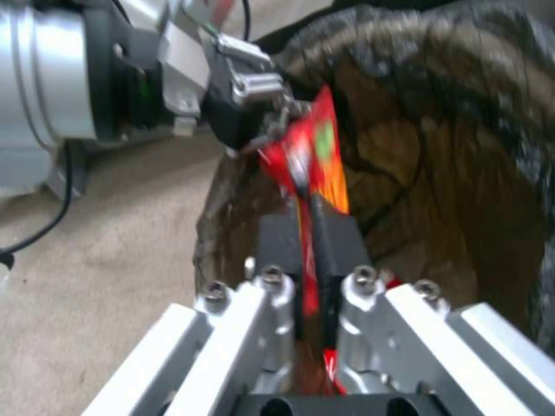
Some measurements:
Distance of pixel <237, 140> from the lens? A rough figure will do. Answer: ~10 in
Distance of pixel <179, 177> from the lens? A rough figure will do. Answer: ~29 in
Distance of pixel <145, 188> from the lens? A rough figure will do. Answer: ~30 in
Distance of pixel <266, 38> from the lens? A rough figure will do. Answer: ~26 in
